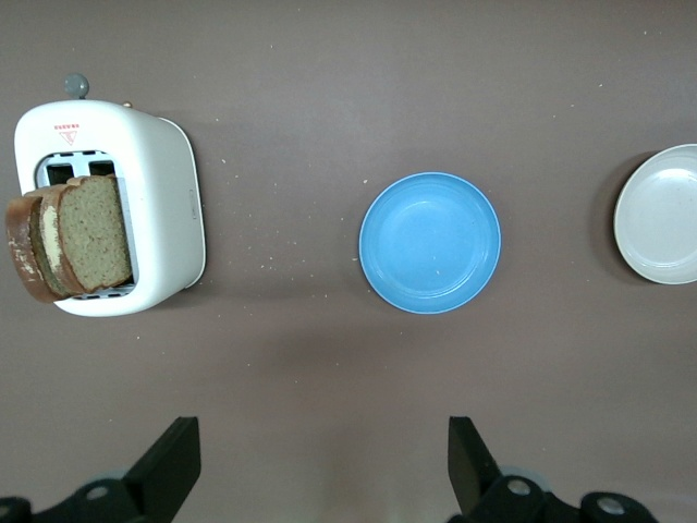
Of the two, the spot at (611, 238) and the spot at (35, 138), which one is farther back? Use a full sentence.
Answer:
Measured from the camera, the farther of the spot at (611, 238) and the spot at (35, 138) is the spot at (611, 238).
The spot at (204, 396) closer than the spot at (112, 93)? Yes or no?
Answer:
no
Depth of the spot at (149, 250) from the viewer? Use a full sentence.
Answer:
In camera coordinates, the spot at (149, 250) has a depth of 0.439 m.
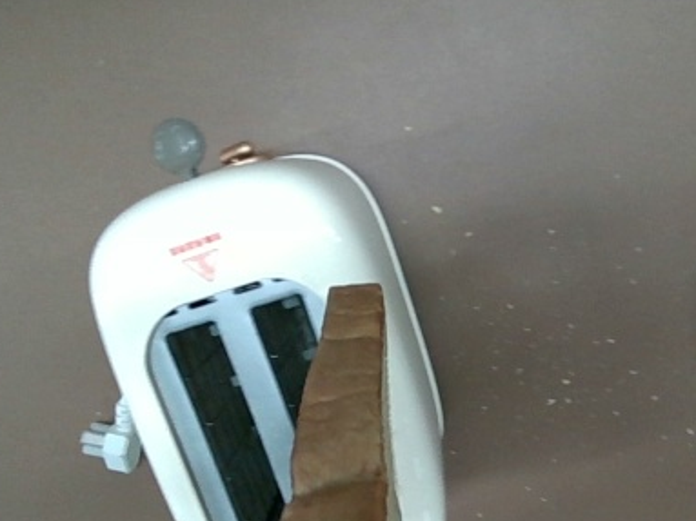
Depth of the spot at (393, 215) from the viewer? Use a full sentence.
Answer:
In camera coordinates, the spot at (393, 215) has a depth of 0.465 m.
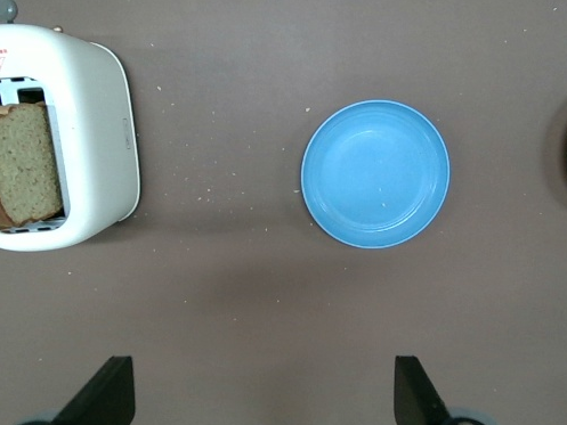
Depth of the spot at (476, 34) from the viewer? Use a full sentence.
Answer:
In camera coordinates, the spot at (476, 34) has a depth of 0.566 m.
